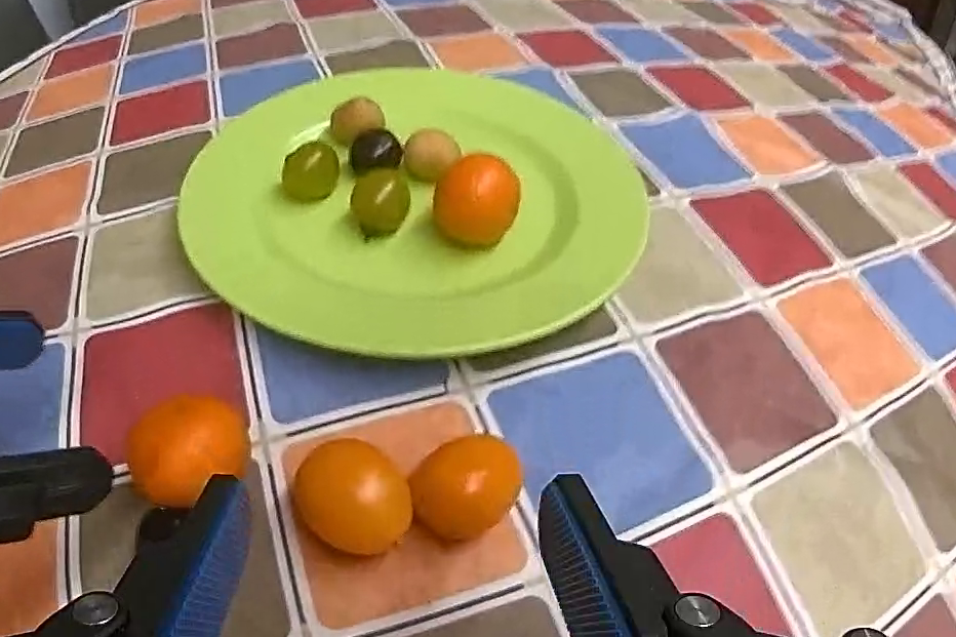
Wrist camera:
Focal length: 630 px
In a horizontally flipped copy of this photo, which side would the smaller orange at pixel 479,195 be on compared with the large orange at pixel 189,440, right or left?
Left.
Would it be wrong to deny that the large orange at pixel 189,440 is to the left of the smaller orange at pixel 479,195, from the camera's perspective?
Yes.
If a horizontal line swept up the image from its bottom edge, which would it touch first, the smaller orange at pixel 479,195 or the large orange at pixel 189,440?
The large orange.
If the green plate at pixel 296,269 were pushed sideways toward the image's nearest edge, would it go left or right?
Left.
